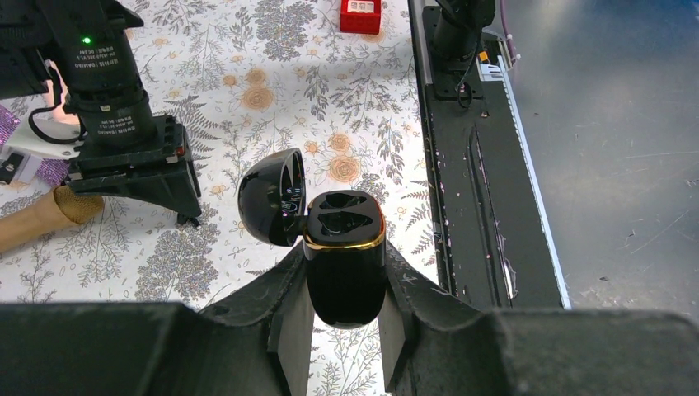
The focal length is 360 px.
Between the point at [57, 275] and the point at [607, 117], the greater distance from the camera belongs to the point at [607, 117].
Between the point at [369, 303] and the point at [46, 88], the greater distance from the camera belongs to the point at [46, 88].
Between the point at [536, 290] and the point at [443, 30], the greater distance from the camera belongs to the point at [443, 30].
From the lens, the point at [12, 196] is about 43 cm away.
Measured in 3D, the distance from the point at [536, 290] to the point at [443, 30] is 38 cm.
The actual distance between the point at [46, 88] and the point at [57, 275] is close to 23 cm.
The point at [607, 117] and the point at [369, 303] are 58 cm apart.
